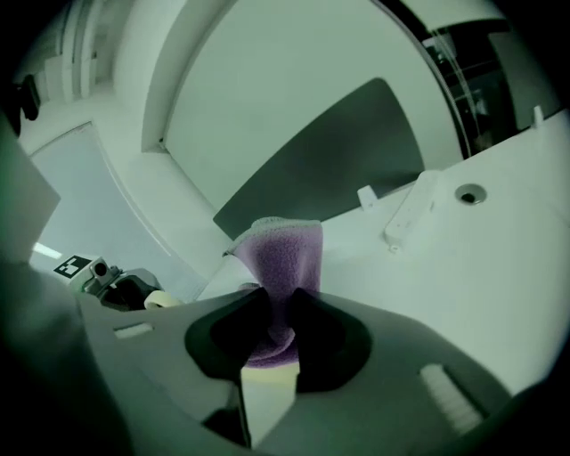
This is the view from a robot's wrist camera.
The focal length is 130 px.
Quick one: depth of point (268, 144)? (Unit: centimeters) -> It's 49.5 cm away.
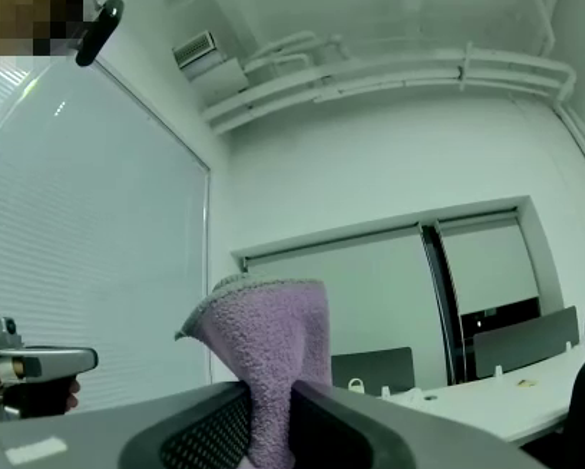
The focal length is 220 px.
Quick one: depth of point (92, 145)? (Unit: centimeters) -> It's 70.3 cm away.
